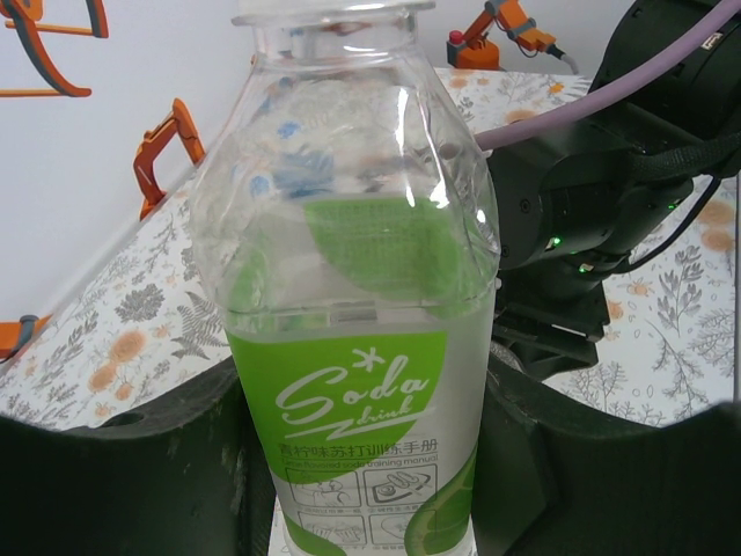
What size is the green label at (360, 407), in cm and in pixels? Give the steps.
Actual size ~ 3.6 cm
Endpoints: (251, 408), (434, 407)
Size in the image = sqrt((434 - 251)**2 + (408 - 407)**2) = 183 px
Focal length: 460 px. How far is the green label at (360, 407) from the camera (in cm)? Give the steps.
Depth = focal length * actual size / size in the image = 460 * 3.6 / 183 = 9.0 cm
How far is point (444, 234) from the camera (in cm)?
7.6
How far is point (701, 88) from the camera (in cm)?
19.5
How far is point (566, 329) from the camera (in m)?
0.32
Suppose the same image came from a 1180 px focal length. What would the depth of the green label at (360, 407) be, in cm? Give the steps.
Depth = focal length * actual size / size in the image = 1180 * 3.6 / 183 = 23.2 cm
